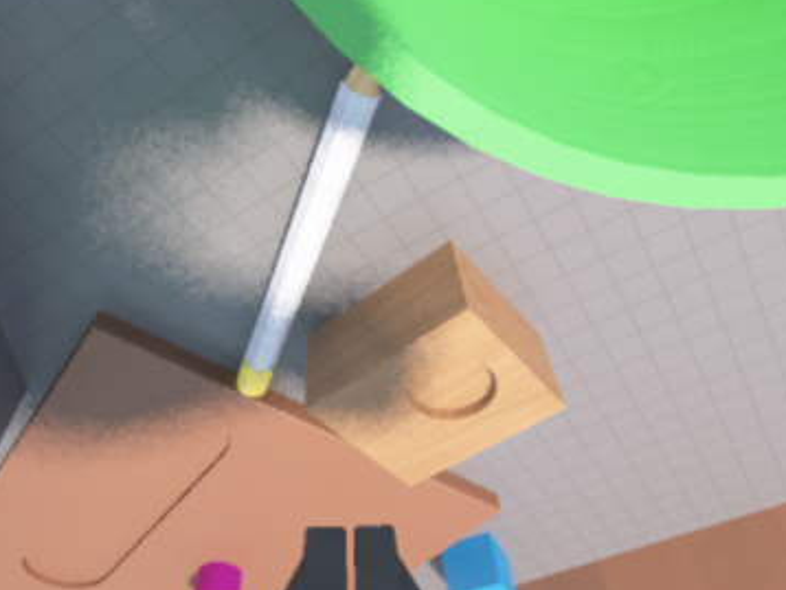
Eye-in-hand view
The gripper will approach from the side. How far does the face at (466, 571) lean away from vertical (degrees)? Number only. 0
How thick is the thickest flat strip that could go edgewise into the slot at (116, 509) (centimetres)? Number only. 3.8
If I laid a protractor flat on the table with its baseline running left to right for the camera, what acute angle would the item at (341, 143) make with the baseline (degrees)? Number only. 68
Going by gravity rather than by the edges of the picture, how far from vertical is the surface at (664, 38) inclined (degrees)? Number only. 5
